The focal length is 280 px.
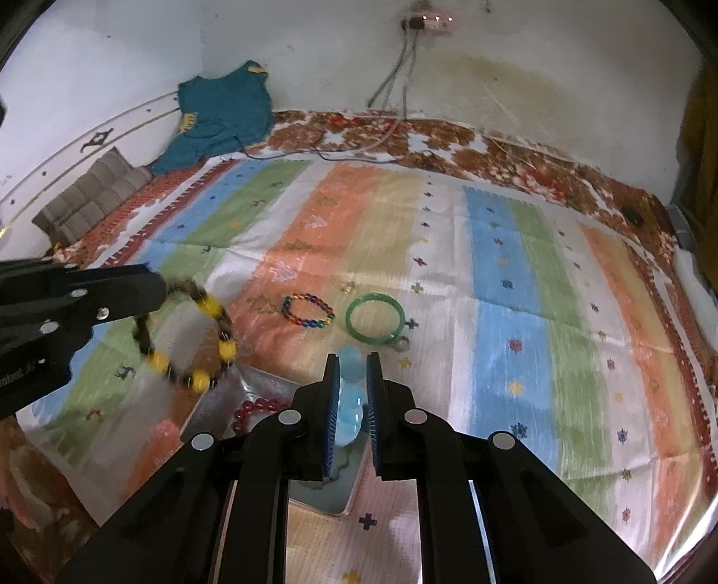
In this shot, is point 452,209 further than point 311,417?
Yes

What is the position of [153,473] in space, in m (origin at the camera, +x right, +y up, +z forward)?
(-0.201, -0.176, 0.177)

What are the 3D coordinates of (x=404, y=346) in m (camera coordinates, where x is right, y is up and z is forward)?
(0.052, -0.062, 0.317)

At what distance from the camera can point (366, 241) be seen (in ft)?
1.476

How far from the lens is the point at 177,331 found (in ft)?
1.001

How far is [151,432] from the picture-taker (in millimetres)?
207

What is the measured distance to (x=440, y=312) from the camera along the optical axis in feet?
1.145

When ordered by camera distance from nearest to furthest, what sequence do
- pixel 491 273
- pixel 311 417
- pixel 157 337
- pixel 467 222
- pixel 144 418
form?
pixel 311 417 < pixel 144 418 < pixel 157 337 < pixel 491 273 < pixel 467 222

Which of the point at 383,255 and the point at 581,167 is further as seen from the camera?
the point at 581,167

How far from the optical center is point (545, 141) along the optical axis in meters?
0.735

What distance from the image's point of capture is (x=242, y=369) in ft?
0.745

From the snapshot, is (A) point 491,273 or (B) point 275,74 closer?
(A) point 491,273

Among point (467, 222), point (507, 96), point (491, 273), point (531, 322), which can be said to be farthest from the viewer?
point (507, 96)

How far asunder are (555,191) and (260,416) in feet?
2.924

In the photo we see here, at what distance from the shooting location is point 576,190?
64.0cm

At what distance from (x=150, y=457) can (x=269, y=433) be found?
0.829ft

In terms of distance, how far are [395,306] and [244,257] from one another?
241 millimetres

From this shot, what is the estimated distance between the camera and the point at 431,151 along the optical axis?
2.416ft

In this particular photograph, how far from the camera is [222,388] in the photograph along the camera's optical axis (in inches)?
8.69

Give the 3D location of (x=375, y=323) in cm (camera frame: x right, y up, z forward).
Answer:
(2.0, -3.8, 34.0)

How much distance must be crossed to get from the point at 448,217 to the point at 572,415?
1.333ft

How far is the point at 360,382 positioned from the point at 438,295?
0.265m

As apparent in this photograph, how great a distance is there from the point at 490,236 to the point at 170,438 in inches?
22.36
